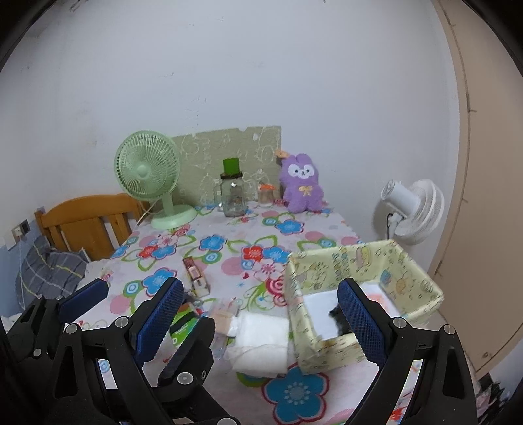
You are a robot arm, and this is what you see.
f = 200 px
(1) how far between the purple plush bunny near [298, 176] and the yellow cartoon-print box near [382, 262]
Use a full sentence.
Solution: The distance separating the purple plush bunny near [298, 176] and the yellow cartoon-print box near [382, 262] is roughly 41.1 cm.
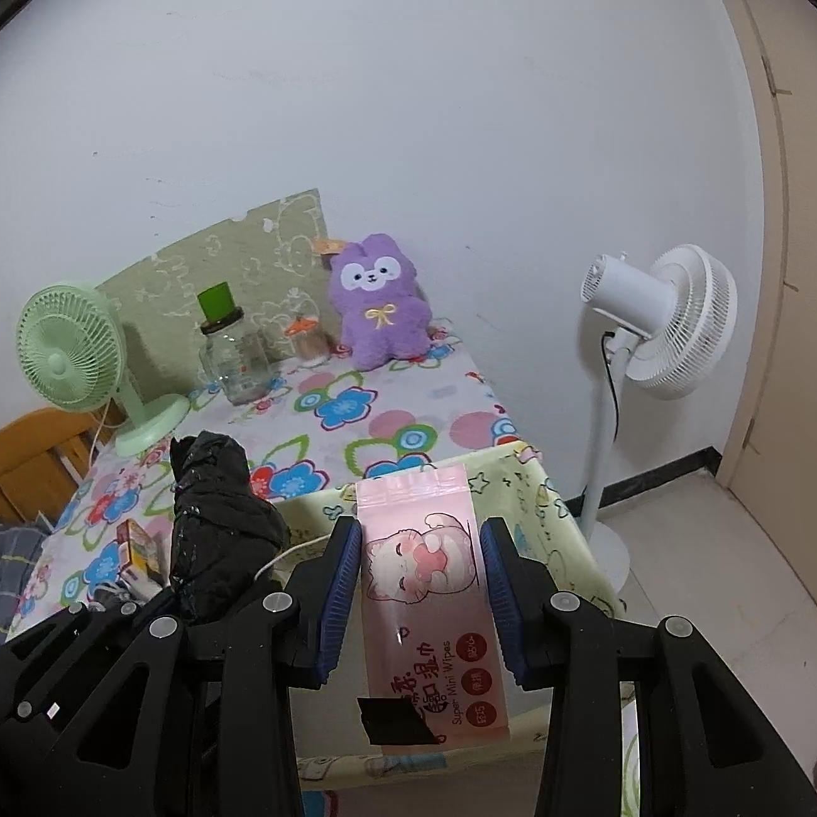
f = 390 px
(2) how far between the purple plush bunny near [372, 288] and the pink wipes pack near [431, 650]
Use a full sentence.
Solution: The distance separating the purple plush bunny near [372, 288] and the pink wipes pack near [431, 650] is roughly 51.0 cm.
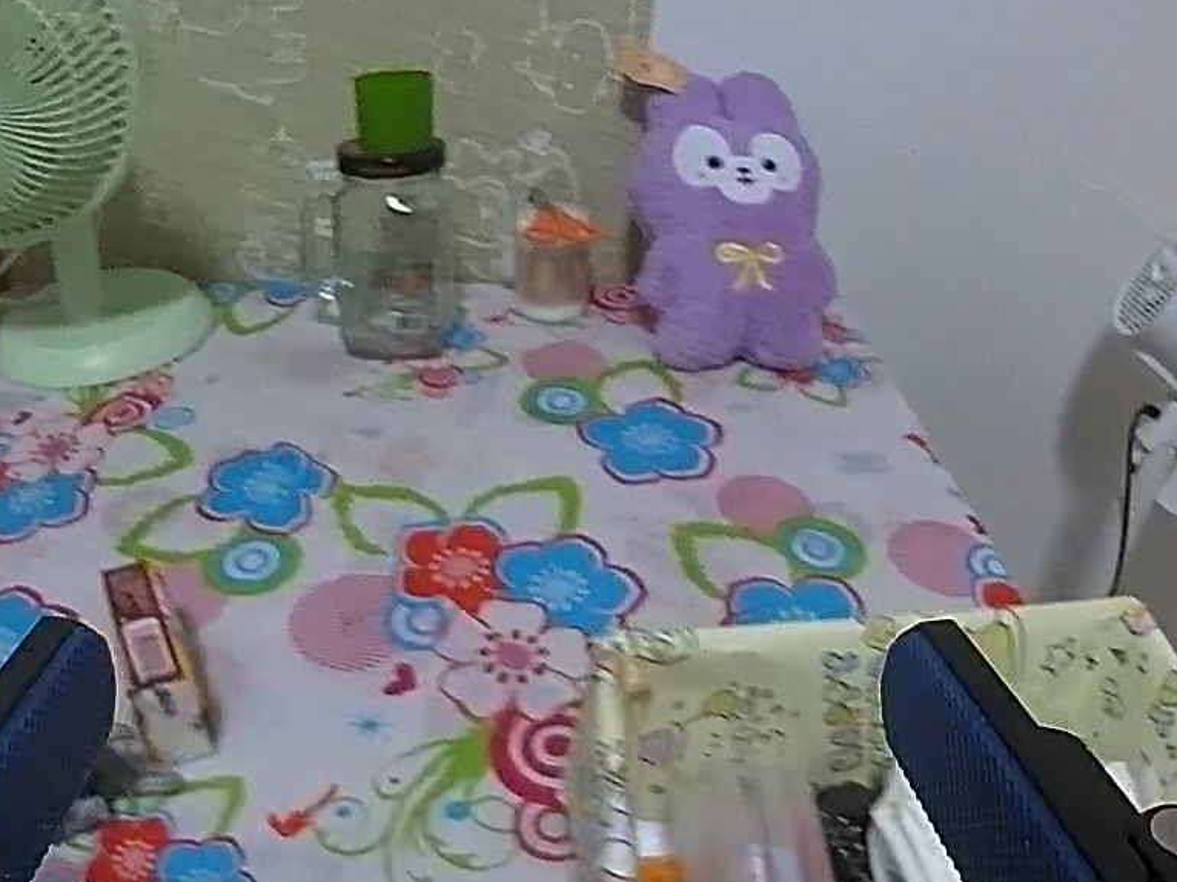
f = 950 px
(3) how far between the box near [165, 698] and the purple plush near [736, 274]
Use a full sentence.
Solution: The distance separating the box near [165, 698] and the purple plush near [736, 274] is roughly 43.3 cm.
